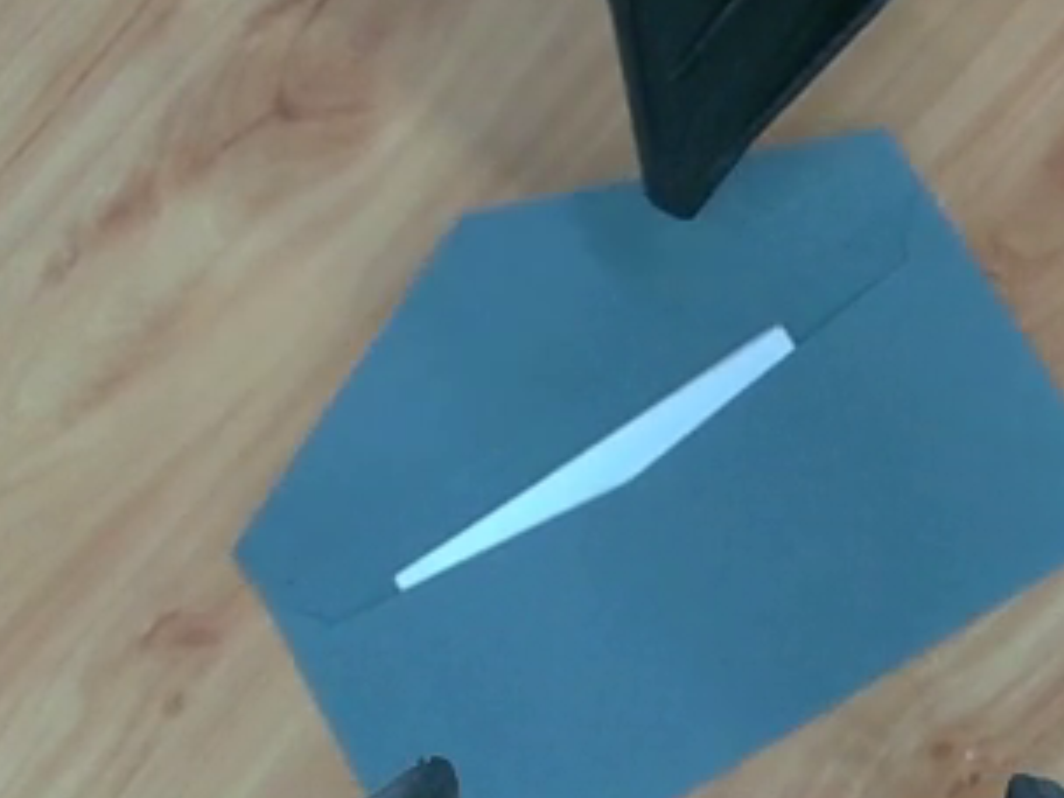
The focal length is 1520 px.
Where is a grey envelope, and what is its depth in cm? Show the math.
Location: (883, 491)
Opposite edges: (304, 672), (975, 265)
Size in the image = sqrt((975 - 304)^2 + (672 - 265)^2) = 785 px
Actual size ≈ 21.9 cm
Distance from the camera = focal length * actual size / size in the image = 1520 * 21.9 / 785 = 42.4 cm
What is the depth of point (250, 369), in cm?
44.5
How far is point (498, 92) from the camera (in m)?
0.438
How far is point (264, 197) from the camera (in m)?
0.448
